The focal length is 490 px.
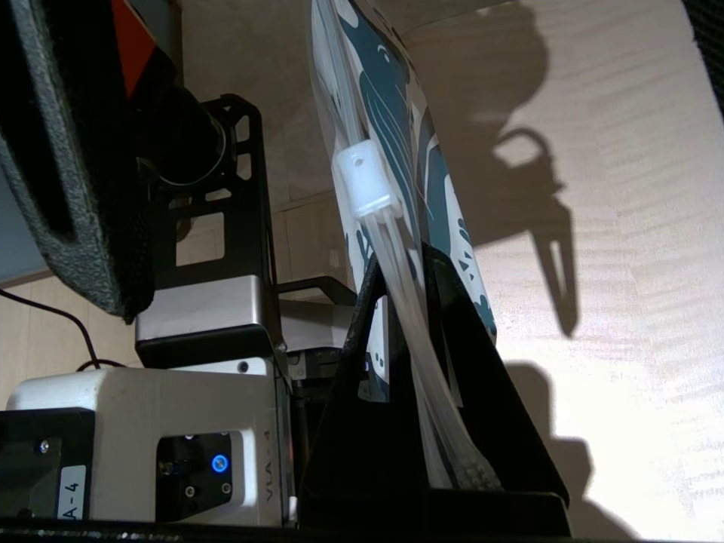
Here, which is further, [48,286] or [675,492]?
[48,286]

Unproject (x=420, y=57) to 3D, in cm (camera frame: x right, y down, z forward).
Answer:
(4.3, -15.9, 35.9)

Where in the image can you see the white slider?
(361, 182)

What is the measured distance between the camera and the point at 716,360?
25.5 cm

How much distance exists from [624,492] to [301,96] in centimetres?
129.8

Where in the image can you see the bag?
(395,114)

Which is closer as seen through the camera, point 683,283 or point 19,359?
point 683,283

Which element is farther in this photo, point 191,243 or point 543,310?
point 191,243

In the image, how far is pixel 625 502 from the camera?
0.818 ft

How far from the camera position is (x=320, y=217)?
4.020 feet

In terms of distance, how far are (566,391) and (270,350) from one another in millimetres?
311

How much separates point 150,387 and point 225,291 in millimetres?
225

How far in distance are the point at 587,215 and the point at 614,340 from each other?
0.250ft

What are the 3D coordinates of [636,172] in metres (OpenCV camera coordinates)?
(0.167, -0.060, 0.292)

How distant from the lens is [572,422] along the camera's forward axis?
0.872 feet

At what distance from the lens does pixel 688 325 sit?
262 mm

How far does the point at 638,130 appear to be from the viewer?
298 millimetres

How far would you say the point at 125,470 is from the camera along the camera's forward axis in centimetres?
26.1

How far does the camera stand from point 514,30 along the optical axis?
341 mm
